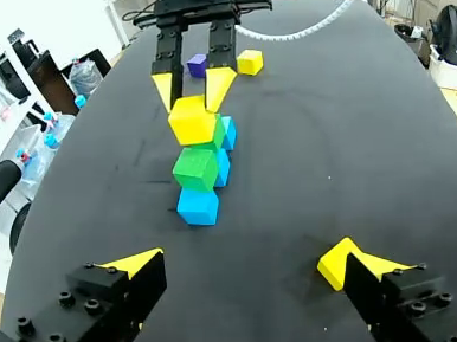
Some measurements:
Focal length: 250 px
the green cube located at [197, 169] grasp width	0.040 meters
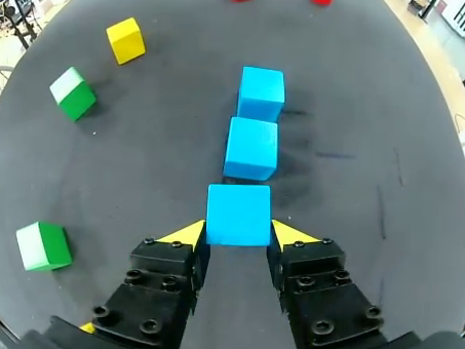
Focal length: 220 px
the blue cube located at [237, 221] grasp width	0.030 meters
